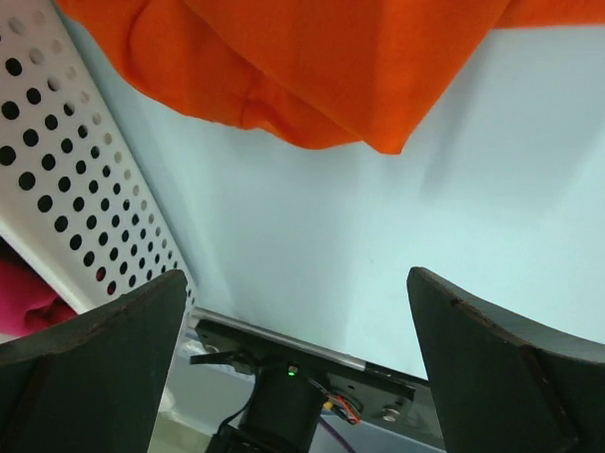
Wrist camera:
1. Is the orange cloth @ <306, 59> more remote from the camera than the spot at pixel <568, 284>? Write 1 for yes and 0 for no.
0
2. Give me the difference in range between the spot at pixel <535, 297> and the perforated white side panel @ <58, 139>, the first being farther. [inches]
1.3
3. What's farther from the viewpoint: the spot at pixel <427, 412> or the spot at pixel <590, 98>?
spot at pixel <427, 412>
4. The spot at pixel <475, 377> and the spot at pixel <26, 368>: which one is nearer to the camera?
spot at pixel <26, 368>
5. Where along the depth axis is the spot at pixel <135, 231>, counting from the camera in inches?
8.4
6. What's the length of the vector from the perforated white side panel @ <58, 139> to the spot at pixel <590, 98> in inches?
7.7
